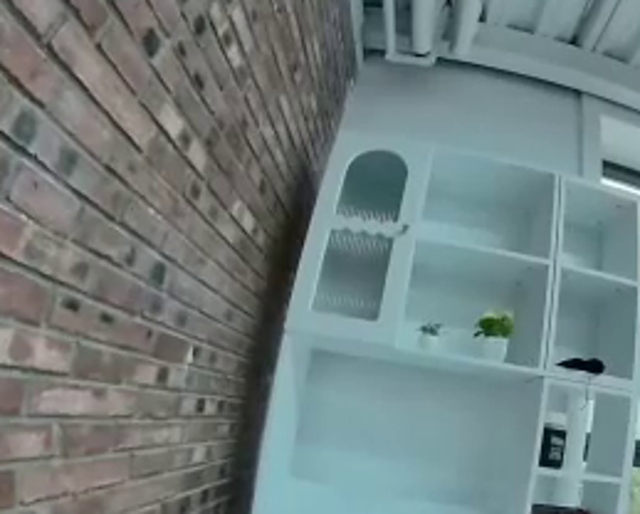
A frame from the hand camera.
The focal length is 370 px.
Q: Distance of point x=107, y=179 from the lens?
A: 0.55m
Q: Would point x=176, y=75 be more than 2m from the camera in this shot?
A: No
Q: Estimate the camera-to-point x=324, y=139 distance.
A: 1.48m
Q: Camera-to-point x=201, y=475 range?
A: 0.83m
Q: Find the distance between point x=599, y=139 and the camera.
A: 1.42m
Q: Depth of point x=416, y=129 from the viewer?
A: 1.57m
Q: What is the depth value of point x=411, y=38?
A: 1.44m
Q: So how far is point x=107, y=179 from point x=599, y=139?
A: 1.80m
